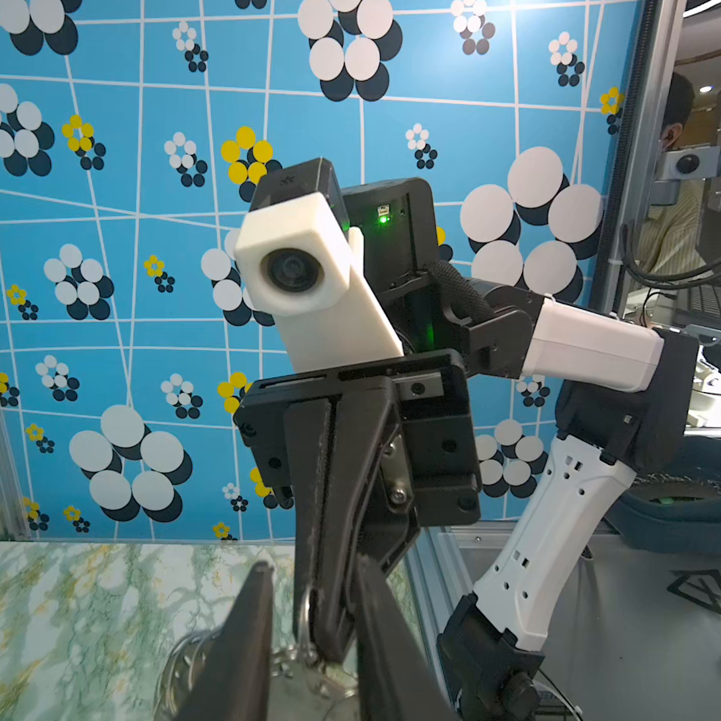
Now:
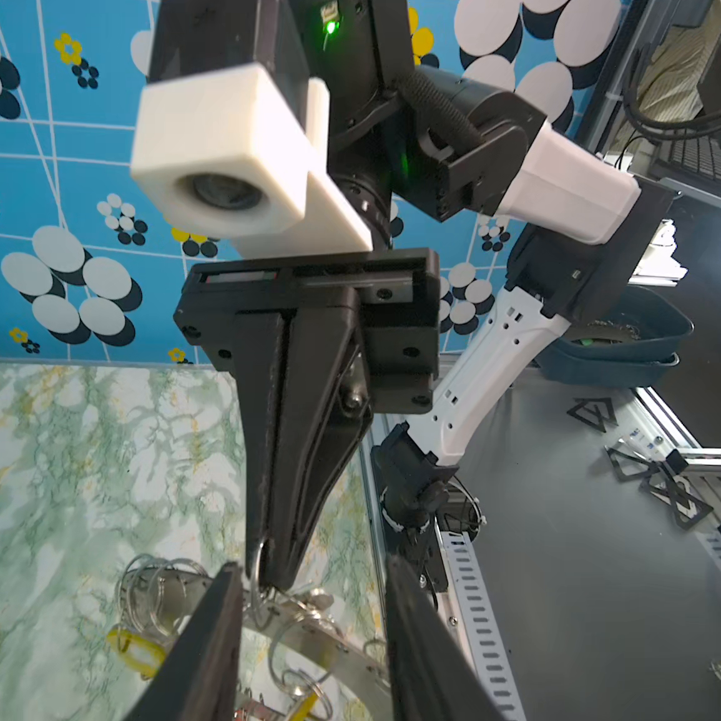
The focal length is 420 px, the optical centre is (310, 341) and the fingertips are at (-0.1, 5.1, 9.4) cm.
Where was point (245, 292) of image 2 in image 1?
[297, 389]
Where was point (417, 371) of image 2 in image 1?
[459, 471]
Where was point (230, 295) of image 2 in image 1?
[284, 392]
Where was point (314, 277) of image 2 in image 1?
[356, 377]
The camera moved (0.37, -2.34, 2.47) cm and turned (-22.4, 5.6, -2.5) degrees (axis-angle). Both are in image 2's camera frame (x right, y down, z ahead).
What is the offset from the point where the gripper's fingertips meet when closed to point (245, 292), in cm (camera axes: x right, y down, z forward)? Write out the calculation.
Same point in image 1: (297, 389)
Lens distortion: small, but non-square pixels can throw off triangulation
Depth by eye: about 15.1 cm
Right of the camera = (x - centre x) * depth / focal length = (245 - 310) * 15.1 / 420 = -2.3 cm
Down from the camera = (y - centre y) * depth / focal length = (292 - 341) * 15.1 / 420 = -1.8 cm
Offset = (right, down, depth) - fingertips = (-2.3, -1.8, 15.1) - (-0.1, 5.1, 9.4) = (-2.2, -6.9, 5.7) cm
Would the fingertips close on that exact spot? no
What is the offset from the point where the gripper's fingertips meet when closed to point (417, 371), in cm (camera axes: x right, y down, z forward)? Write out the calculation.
Same point in image 1: (459, 471)
Lens distortion: small, but non-square pixels can throw off triangulation
Depth by eye: about 17.2 cm
Right of the camera = (x - centre x) * depth / focal length = (417 - 310) * 17.2 / 420 = 4.4 cm
Down from the camera = (y - centre y) * depth / focal length = (371 - 341) * 17.2 / 420 = 1.2 cm
Offset = (right, down, depth) - fingertips = (4.4, 1.2, 17.2) - (-0.1, 5.1, 9.4) = (4.5, -3.9, 7.8) cm
Would the fingertips close on that exact spot? no
